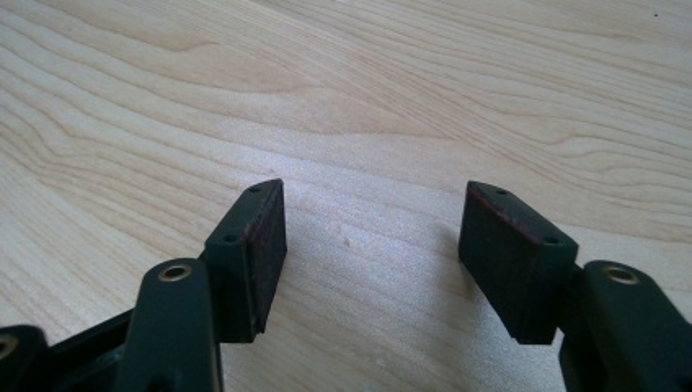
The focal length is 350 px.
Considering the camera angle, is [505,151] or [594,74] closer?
[505,151]

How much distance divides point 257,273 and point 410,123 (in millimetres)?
87

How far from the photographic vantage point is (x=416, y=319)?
97mm

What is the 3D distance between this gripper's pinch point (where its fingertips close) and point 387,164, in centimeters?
2.0

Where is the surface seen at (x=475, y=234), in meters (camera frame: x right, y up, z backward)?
(0.033, -0.009, -0.085)

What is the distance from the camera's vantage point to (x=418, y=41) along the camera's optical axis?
15.4 centimetres

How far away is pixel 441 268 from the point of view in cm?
10.4

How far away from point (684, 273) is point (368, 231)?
0.312 ft

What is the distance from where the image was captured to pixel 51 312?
0.318 ft

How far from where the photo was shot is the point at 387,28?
159mm

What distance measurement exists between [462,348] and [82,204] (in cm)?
12.4

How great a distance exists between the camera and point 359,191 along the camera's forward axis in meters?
0.117

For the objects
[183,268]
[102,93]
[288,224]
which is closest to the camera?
[183,268]

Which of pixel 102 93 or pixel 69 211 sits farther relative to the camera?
pixel 102 93

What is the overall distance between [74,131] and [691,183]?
219 mm

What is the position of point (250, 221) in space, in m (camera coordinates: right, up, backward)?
(-0.018, -0.005, -0.070)

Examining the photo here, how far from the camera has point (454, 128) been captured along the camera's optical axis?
13.0cm

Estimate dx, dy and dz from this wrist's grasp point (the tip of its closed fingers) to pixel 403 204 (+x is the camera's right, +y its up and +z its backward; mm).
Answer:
(11, 1, -4)

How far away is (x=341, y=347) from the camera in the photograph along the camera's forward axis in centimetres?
9.3

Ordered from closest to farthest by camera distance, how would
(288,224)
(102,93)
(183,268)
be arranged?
(183,268) < (288,224) < (102,93)

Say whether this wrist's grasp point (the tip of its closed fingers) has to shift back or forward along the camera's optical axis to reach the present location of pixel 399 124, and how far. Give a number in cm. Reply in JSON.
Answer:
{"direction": "forward", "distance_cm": 2.0}

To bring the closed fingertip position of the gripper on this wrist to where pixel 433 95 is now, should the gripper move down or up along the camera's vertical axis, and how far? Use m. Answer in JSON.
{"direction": "up", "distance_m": 0.043}

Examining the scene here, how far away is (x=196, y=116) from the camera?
0.432 ft

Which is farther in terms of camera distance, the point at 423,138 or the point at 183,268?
the point at 423,138

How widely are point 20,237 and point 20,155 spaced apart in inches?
1.33

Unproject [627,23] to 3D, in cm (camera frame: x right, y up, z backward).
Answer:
(13.3, 8.0, -16.2)

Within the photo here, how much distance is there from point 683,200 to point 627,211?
21 millimetres
